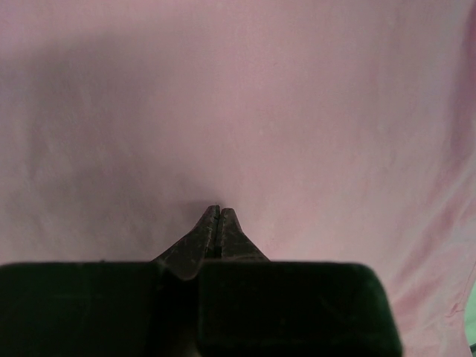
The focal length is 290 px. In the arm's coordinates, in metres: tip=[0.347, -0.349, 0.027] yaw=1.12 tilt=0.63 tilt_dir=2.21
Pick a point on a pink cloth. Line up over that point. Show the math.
Pink cloth: at (320, 118)
Where the gripper would land: (216, 206)
Error right in the picture ≈ 0.058 m
Error up in the picture ≈ 0.045 m
Picture right, in the arm's axes = (cos(yaw), sin(yaw)) = (cos(1.12), sin(1.12)) = (0.436, 0.900)
Picture up, in the arm's axes = (-sin(yaw), cos(yaw)) = (-0.900, 0.436)
Move = error right × picture right + error up × picture up = 0.058 × (0.436, 0.900) + 0.045 × (-0.900, 0.436) = (-0.015, 0.072) m
Target = tip + move = (0.347, -0.349) + (-0.015, 0.072) = (0.332, -0.277) m
Distance to move = √((-0.015)² + 0.072²) = 0.074 m
Lined up before moving (within 0.02 m)? 0.074 ≥ 0.02, so no
